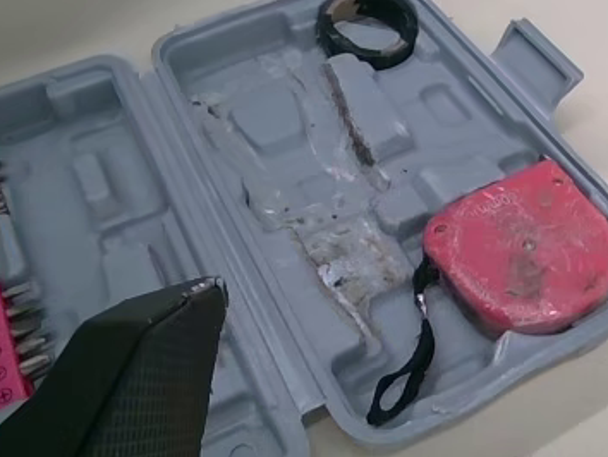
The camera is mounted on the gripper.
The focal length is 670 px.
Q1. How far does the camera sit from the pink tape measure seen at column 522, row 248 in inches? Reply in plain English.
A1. The range from the camera to the pink tape measure seen at column 522, row 248 is 8.5 inches.

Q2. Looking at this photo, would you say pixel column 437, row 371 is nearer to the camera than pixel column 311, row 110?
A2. Yes

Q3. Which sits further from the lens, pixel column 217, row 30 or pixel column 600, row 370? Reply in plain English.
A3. In this photo, of pixel column 600, row 370 and pixel column 217, row 30, the more distant one is pixel column 217, row 30.

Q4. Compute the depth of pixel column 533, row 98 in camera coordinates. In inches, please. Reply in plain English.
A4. Pixel column 533, row 98 has a depth from the camera of 10.0 inches.

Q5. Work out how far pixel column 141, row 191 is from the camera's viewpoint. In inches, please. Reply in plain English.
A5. Measured from the camera, pixel column 141, row 191 is 10.2 inches away.

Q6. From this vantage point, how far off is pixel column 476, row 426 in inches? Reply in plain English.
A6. The distance between the camera and pixel column 476, row 426 comes out to 8.0 inches.

